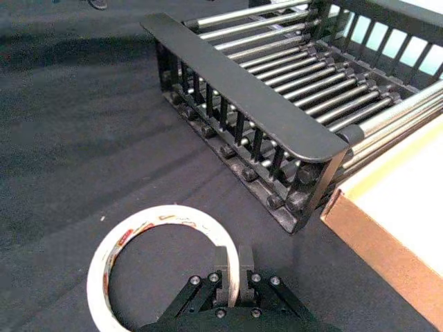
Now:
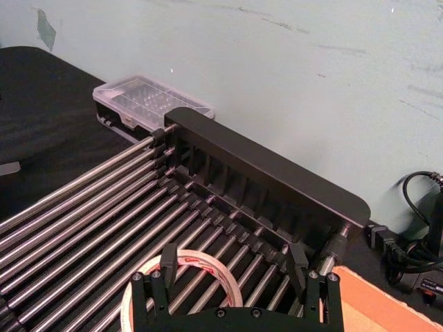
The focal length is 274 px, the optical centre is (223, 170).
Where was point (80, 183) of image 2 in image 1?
[262, 11]
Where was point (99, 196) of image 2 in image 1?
[265, 34]
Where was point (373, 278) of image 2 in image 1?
out of view
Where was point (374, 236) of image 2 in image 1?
out of view
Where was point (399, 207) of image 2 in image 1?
out of view
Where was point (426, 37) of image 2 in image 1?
out of view
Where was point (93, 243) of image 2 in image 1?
[254, 69]
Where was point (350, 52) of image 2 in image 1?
out of view
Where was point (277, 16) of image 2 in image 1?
out of view
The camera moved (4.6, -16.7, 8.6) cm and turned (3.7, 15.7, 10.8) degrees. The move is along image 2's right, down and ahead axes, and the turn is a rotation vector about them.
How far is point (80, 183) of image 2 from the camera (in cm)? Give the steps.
Match in image 1: (262, 11)
Lens distortion: small
Corrected for the turn = (262, 11) rotated by (-3.7, -15.7, -10.8) degrees = (158, 35)
Parallax in y = 35 - 183 = -148 px
Pixels from centre = 35 - 170 = -135 px
Depth = (focal length * move down - pixels from centre * move ahead) / parallax = (274 * (-16.7) - (-135) * 8.6) / (-148) = (-4575.8 - (-1161)) / (-148) = -3414.8 / (-148) = 23.1 cm
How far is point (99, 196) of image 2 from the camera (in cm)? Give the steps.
Match in image 1: (265, 34)
Lens distortion: small
Corrected for the turn = (265, 34) rotated by (-3.7, -15.7, -10.8) degrees = (166, 56)
Parallax in y = 56 - 196 = -140 px
Pixels from centre = 56 - 170 = -114 px
Depth = (focal length * move down - pixels from centre * move ahead) / parallax = (274 * (-16.7) - (-114) * 8.6) / (-140) = (-4575.8 - (-980.4)) / (-140) = -3595.4 / (-140) = 25.7 cm
